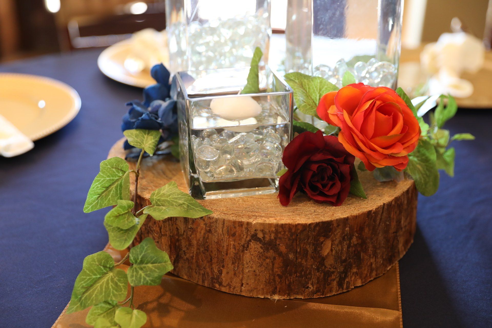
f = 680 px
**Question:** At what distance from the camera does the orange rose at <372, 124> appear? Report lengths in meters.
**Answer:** 0.643

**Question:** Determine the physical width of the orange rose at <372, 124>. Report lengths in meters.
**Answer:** 0.099

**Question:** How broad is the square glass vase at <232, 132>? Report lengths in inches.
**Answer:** 4.5

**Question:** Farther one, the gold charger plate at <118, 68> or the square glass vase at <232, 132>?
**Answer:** gold charger plate

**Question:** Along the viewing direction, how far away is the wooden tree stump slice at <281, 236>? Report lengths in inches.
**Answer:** 25.9

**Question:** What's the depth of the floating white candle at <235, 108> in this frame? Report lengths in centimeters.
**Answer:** 66.4

